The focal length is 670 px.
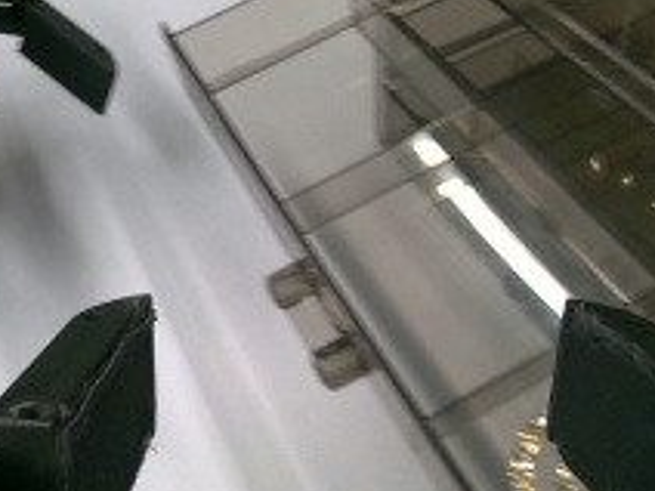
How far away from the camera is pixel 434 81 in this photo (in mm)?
245

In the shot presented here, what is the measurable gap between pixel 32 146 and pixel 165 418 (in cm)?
17.1

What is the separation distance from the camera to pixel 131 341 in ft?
0.269

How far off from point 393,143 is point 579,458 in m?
0.219

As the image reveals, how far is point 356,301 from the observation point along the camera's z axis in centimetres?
26.4

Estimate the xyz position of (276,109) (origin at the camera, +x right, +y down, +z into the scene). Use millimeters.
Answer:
(-26, -66, 333)

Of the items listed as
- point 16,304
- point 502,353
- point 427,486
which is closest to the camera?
point 427,486

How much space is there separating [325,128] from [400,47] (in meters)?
0.077

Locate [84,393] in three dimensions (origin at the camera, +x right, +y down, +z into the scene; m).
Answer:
(-0.025, 0.015, 0.068)

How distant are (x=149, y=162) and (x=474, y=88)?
16.3 centimetres

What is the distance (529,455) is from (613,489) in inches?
5.73

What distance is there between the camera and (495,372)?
24.1 centimetres

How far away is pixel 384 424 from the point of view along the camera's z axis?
0.232 meters

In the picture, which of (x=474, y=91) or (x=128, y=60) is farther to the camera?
(x=128, y=60)

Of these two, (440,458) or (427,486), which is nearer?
(440,458)

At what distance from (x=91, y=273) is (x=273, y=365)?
0.093 metres

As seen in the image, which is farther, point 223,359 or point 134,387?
point 223,359

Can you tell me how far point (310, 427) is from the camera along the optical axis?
0.765 feet

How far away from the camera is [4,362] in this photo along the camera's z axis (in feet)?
0.845

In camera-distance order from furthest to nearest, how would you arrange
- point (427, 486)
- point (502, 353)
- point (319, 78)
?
point (319, 78), point (502, 353), point (427, 486)

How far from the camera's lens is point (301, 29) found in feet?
0.779

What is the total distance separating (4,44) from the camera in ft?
1.261

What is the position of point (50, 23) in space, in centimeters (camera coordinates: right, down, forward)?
(-10.0, -8.0, 24.2)
